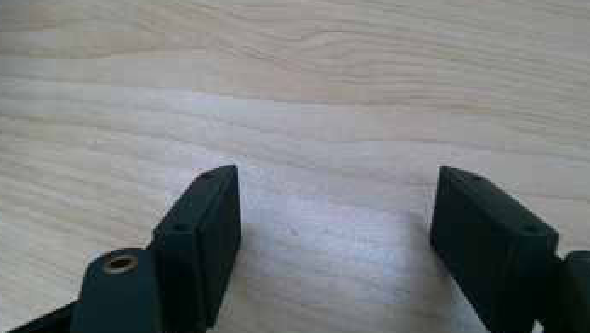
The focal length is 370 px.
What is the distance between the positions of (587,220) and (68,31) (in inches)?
7.86

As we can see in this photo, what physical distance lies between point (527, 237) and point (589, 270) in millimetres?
11

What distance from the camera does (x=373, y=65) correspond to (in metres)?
0.141

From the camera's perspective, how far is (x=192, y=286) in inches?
2.57

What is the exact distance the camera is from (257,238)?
107mm

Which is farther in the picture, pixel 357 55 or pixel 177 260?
pixel 357 55

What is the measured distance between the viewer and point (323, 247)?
10.5 cm

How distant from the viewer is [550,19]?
0.153 metres

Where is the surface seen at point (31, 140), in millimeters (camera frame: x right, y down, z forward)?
(-89, -9, 128)

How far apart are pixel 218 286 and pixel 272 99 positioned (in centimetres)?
7.7

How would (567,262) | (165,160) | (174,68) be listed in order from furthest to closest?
1. (174,68)
2. (165,160)
3. (567,262)

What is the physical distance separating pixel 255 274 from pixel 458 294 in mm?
55

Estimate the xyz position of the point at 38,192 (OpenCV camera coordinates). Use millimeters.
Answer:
(-80, 8, 117)

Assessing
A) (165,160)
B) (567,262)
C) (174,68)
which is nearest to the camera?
(567,262)

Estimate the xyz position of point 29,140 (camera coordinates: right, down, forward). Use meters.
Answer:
(-0.090, -0.009, 0.128)

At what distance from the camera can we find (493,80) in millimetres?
136

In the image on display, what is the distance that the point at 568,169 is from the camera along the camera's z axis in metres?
0.115

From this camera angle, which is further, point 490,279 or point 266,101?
point 266,101

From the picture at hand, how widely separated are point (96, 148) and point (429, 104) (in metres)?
0.115

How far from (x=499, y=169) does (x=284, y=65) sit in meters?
0.084

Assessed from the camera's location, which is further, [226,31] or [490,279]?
[226,31]

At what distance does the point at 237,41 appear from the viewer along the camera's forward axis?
0.150 meters

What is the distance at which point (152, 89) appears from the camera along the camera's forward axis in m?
0.138
